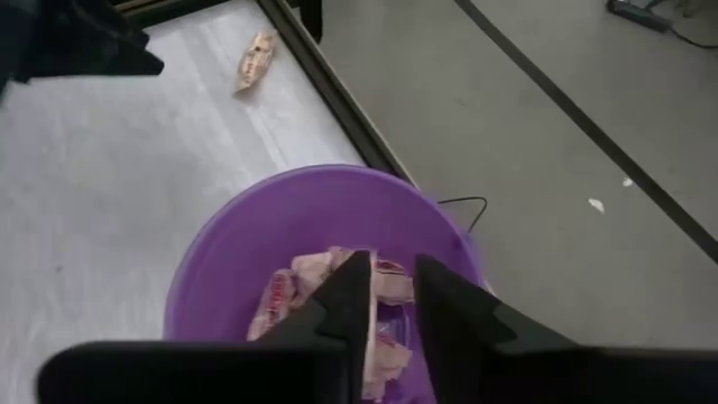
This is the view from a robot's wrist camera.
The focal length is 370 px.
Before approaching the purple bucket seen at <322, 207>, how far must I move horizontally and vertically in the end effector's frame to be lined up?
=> left 3.5 cm, down 2.4 cm
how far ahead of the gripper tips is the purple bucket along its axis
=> around 11.2 cm
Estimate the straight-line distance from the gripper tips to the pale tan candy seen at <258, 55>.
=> around 33.4 cm
